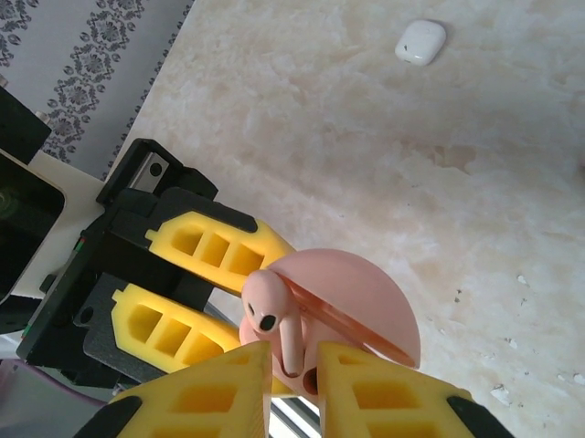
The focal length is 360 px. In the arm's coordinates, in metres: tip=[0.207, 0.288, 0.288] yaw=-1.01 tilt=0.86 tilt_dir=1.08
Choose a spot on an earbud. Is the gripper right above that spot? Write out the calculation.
Earbud: at (271, 306)
Spot straight below the gripper: (298, 357)
Offset right in the image: about -0.003 m
Offset up in the image: about 0.014 m
Image right, in the arm's axes = (cos(yaw), sin(yaw)) = (cos(-1.01), sin(-1.01)) = (0.532, -0.847)
Image up, in the arm's axes = (-sin(yaw), cos(yaw)) = (0.847, 0.532)
Move = offset right * image right + offset up * image up = -0.003 * (0.532, -0.847) + 0.014 * (0.847, 0.532) = (0.010, 0.010) m
Goal = tip + move = (0.207, 0.288) + (0.010, 0.010) = (0.217, 0.298) m
Length of the move = sqrt(0.010^2 + 0.010^2) = 0.014 m
Lined up (within 0.02 m)? 0.014 < 0.02, so yes
